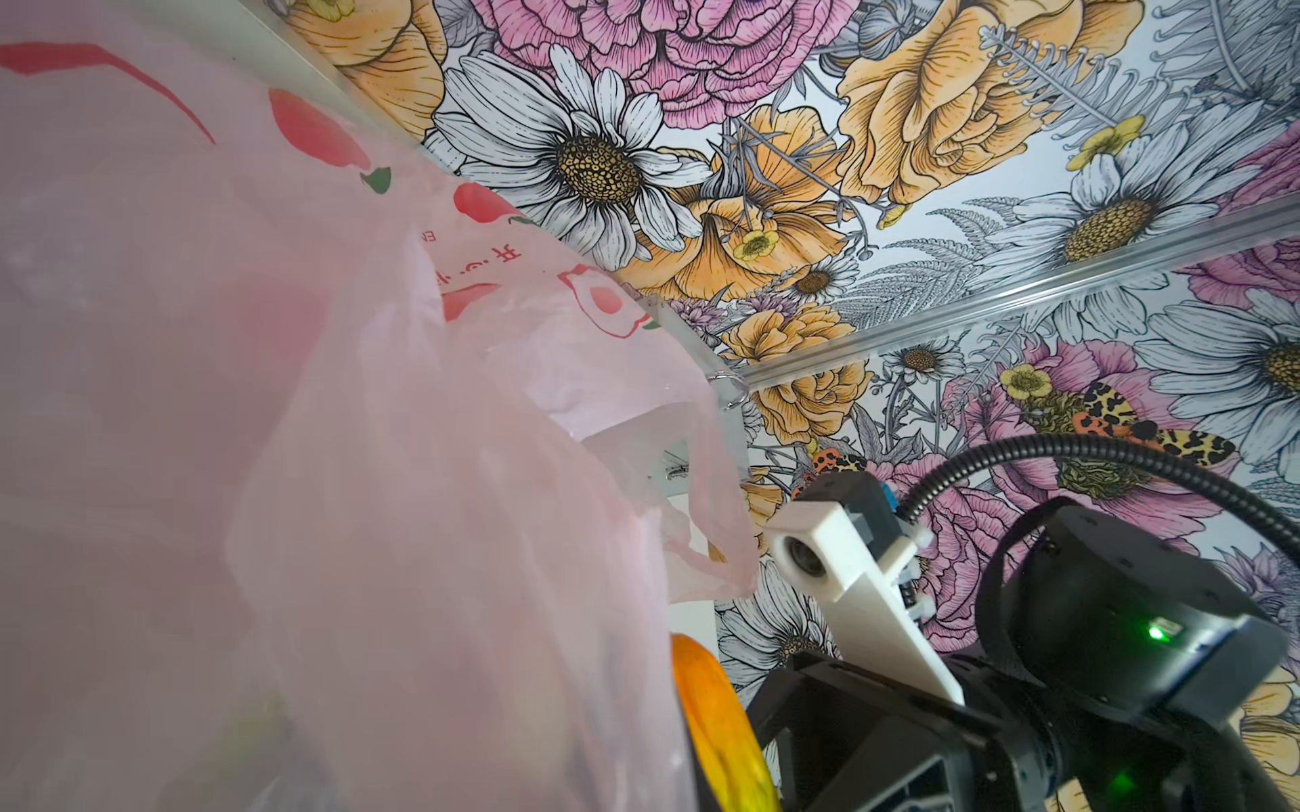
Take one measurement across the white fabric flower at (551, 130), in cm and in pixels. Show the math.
Real span ≈ 33.1 cm
Opposite edges: (455, 68), (701, 228)
Span in the image = √((701 - 455)² + (228 - 68)²) = 293 px
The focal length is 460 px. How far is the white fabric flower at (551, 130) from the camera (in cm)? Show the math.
Depth = focal length × real span / span in the image = 460 × 33.1 / 293 = 52.0 cm
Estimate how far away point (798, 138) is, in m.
0.524
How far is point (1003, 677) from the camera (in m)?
0.206
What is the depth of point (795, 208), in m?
0.612
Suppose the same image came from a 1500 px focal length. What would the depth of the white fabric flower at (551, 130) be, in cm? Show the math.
Depth = focal length × real span / span in the image = 1500 × 33.1 / 293 = 169.5 cm
